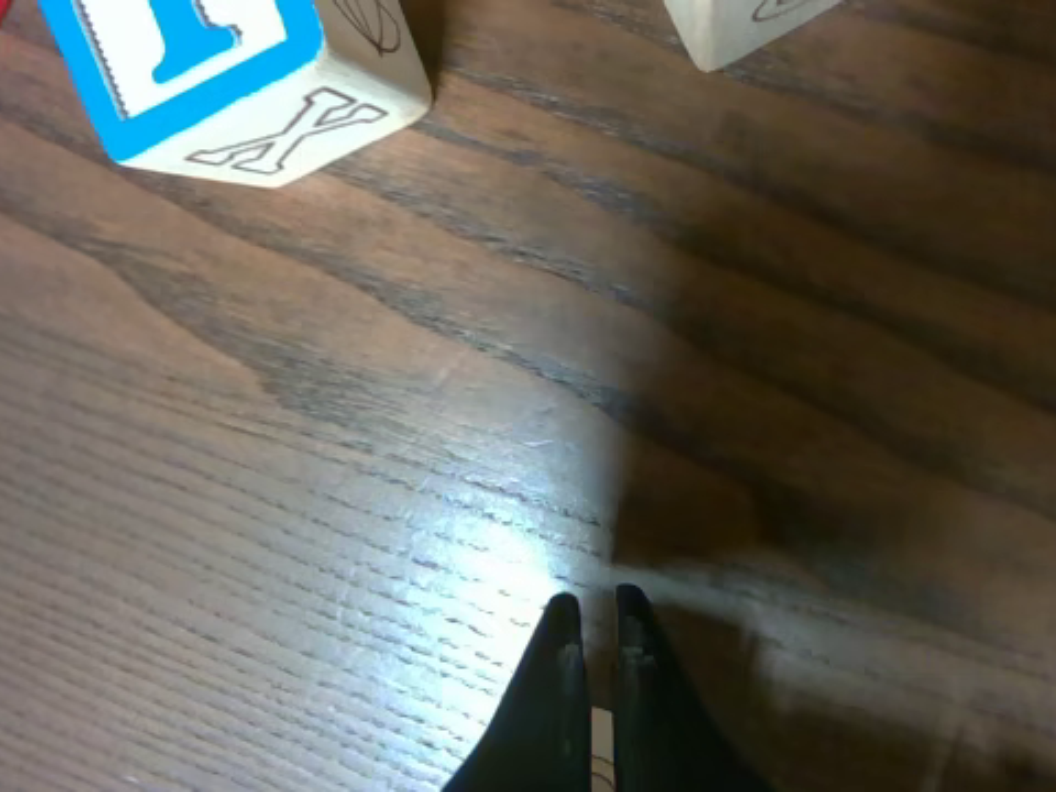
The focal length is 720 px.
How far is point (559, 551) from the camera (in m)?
0.11
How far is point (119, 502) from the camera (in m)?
0.12
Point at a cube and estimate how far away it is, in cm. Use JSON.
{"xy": [238, 89], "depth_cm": 7.5}
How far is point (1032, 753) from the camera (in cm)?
10.2
